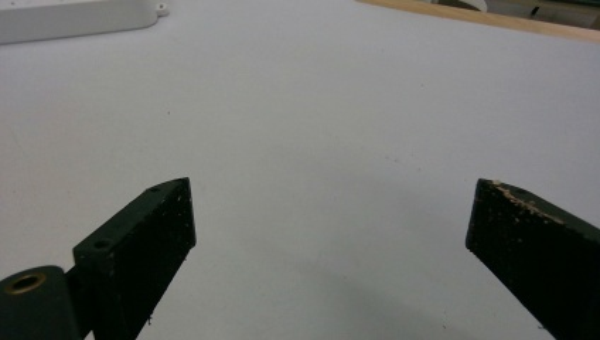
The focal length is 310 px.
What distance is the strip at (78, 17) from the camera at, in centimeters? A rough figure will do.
30 cm
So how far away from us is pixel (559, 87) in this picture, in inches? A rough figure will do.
10 in
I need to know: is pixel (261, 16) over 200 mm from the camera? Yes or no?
yes
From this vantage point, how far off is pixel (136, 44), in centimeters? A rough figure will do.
30 cm
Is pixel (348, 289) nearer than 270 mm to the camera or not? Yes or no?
yes
